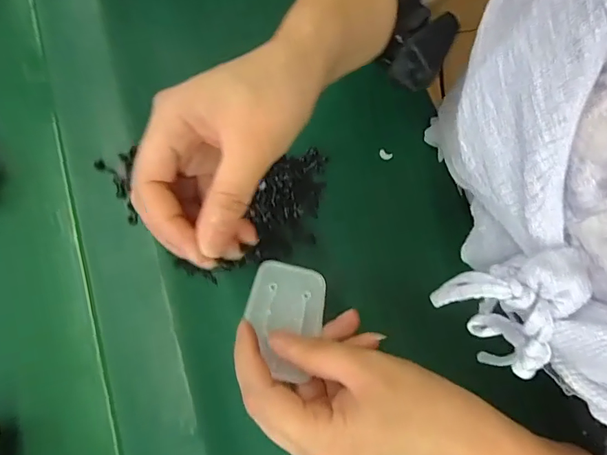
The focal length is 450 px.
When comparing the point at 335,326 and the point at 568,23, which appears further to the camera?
the point at 335,326

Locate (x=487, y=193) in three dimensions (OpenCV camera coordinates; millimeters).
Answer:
(91, -17, 223)

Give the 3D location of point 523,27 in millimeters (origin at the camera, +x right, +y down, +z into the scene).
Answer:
(94, -86, 192)

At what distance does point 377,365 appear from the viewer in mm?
222

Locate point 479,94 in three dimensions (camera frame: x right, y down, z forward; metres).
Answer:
(0.085, -0.064, 0.218)

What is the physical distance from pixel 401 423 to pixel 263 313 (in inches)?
3.82

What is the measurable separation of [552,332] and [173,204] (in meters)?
0.175

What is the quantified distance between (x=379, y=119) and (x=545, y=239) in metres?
0.202

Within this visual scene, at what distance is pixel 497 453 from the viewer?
204 mm

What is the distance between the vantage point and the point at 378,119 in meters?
0.364

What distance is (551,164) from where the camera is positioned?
0.590ft

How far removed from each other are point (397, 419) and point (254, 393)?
0.067 m

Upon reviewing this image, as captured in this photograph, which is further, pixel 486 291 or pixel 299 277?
pixel 299 277

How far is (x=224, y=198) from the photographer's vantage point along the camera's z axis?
214 millimetres

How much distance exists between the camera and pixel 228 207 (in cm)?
21.6

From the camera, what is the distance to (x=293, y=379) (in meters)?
0.243

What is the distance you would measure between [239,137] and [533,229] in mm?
137

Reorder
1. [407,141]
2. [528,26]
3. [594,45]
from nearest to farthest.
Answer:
[594,45] < [528,26] < [407,141]

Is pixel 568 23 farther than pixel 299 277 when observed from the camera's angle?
No

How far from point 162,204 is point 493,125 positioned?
0.160m

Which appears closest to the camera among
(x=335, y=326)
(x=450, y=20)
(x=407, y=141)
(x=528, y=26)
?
(x=528, y=26)

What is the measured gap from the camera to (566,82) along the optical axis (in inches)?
6.77

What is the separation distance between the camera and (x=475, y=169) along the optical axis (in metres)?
0.228
